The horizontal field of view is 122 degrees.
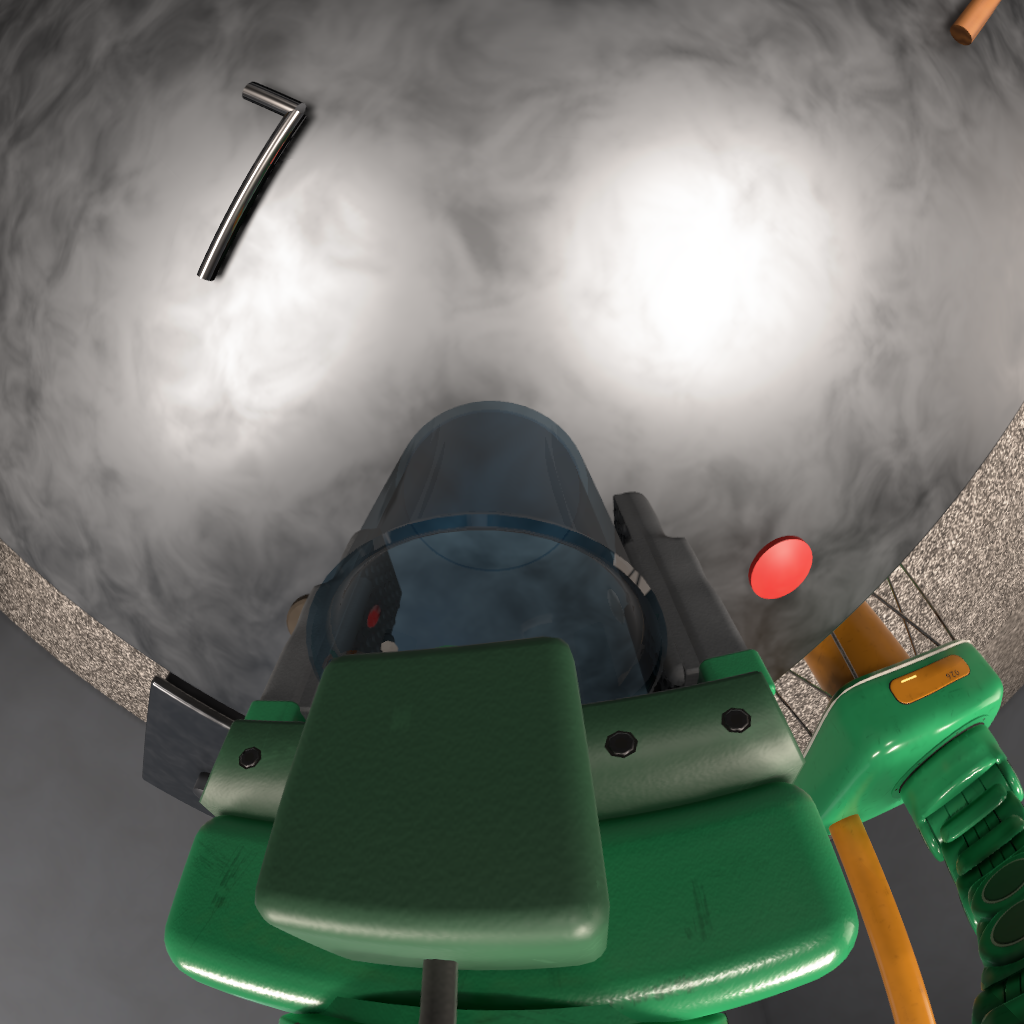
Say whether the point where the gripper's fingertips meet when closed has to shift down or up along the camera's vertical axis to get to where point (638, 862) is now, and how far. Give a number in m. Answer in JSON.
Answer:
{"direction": "down", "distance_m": 0.030}

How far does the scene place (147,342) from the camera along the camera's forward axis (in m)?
0.240

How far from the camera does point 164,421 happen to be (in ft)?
0.877

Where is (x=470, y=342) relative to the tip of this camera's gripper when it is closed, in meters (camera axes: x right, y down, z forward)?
(-0.019, -0.105, 0.096)

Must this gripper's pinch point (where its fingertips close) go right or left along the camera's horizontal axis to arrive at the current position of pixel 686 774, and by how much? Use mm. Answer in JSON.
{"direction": "right", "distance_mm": 27}

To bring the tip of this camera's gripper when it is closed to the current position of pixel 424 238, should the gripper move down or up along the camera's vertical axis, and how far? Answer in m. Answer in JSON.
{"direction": "up", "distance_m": 0.158}

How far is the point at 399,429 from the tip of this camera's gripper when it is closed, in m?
0.148

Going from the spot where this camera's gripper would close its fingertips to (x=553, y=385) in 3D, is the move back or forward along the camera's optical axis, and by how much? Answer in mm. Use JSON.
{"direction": "forward", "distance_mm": 109}

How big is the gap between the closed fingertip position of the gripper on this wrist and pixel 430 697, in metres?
0.110

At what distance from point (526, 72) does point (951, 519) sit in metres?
1.980

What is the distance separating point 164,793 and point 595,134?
105.42 inches

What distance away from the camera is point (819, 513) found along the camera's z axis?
0.310 m

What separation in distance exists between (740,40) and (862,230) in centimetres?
14.1

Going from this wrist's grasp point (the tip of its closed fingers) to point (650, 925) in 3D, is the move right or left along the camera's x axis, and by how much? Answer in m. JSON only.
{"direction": "right", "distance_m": 0.019}

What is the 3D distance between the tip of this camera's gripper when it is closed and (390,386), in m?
0.151

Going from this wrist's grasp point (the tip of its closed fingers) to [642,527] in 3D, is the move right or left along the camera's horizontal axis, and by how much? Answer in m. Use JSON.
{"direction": "right", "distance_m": 0.040}

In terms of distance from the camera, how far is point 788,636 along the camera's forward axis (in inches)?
14.61

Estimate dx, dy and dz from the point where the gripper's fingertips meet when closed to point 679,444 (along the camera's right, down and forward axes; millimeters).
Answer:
(108, -54, 127)

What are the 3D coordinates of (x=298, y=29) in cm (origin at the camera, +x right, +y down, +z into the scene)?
(-12.2, -27.5, 15.3)

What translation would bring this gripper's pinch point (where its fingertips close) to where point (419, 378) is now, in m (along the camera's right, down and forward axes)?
(-0.049, -0.088, 0.105)
